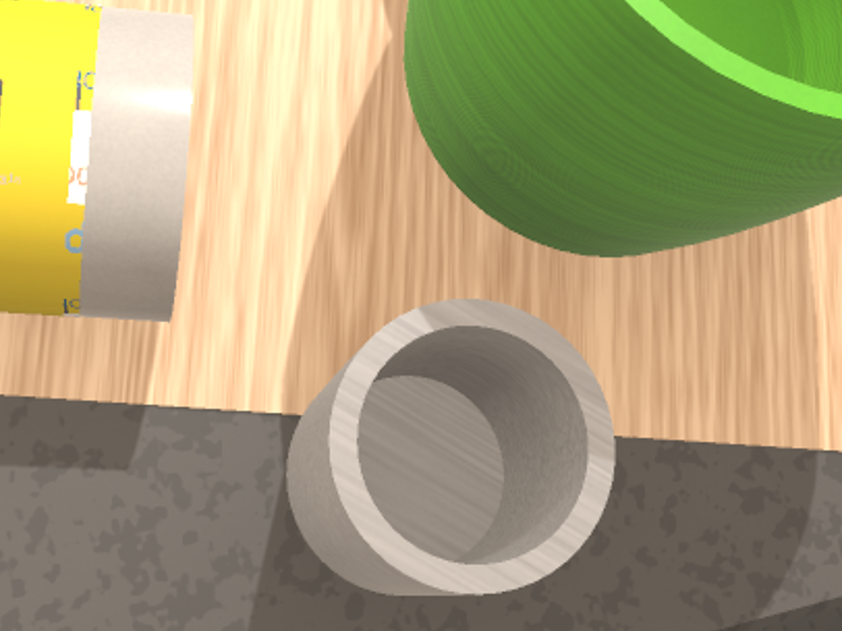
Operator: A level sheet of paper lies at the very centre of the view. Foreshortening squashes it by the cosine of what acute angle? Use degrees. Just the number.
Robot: 17
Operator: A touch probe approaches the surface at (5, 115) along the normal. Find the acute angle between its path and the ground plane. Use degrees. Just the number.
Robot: 86
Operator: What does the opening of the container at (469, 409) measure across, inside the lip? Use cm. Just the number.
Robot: 3.6
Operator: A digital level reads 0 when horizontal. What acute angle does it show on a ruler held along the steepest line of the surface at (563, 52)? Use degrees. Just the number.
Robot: 88
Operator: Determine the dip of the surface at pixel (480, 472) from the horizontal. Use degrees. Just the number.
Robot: 0
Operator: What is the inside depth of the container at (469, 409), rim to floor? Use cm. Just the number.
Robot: 4.7
